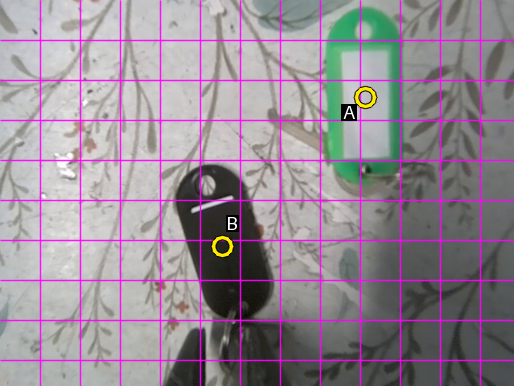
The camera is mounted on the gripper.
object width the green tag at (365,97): 0.023 m.
